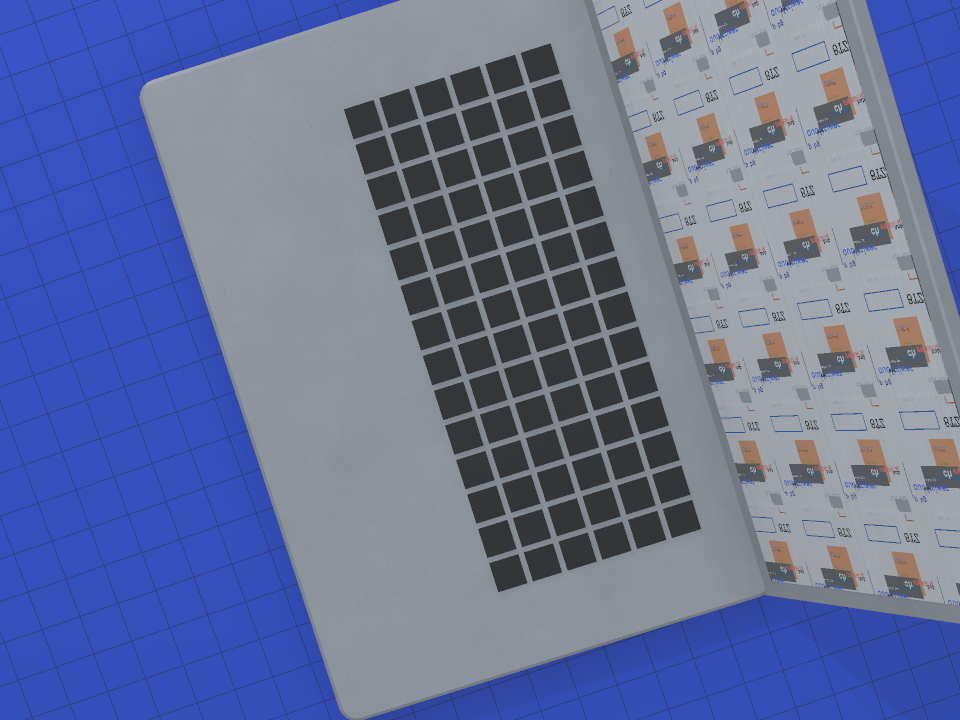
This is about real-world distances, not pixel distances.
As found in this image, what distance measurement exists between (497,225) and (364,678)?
0.812 ft

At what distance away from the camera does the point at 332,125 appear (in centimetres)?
91.6

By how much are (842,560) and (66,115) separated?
45.4cm

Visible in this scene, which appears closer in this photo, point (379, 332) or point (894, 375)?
point (894, 375)

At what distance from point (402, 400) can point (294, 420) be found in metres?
0.06

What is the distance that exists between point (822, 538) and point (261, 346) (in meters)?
0.30

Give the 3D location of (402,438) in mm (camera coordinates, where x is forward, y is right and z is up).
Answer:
(928, -40, -41)

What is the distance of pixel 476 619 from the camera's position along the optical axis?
93.5 centimetres

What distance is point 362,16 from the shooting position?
2.990ft

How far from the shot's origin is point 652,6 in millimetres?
851

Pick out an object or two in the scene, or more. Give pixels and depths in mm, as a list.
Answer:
- laptop (573,323): 922 mm

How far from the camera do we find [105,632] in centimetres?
94.8

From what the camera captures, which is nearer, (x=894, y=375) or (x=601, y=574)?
(x=894, y=375)

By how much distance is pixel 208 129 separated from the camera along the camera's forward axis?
0.92 meters

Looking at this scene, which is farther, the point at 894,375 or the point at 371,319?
the point at 371,319

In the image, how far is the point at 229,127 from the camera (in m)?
0.92

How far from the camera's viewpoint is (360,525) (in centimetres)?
93.2

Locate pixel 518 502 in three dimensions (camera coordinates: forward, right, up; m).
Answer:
(0.929, 0.020, -0.074)
